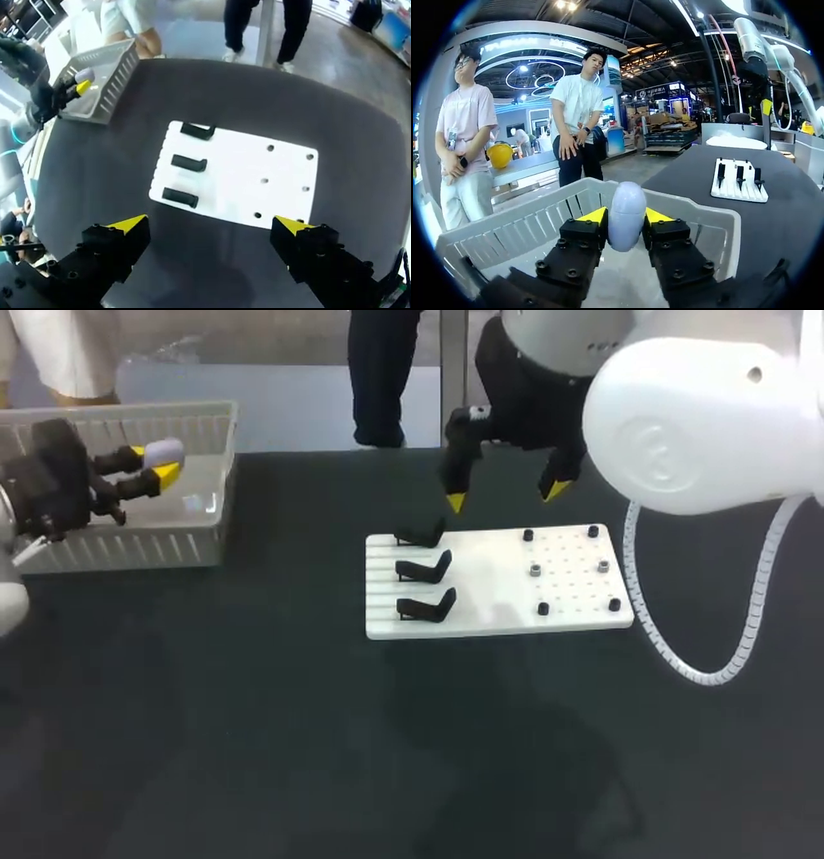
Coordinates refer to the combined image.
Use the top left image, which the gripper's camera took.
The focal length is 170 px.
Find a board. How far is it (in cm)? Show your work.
Position in the image: (244, 176)
Opposite edges: (226, 220), (244, 133)
Size in the image = √((244 - 226)² + (220 - 133)²) = 89 px
Actual size ≈ 15.8 cm
Distance from the camera = focal length × actual size / size in the image = 170 × 15.8 / 89 = 30.2 cm
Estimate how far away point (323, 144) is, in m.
0.294
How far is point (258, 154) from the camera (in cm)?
29.5
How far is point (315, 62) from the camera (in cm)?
113.8
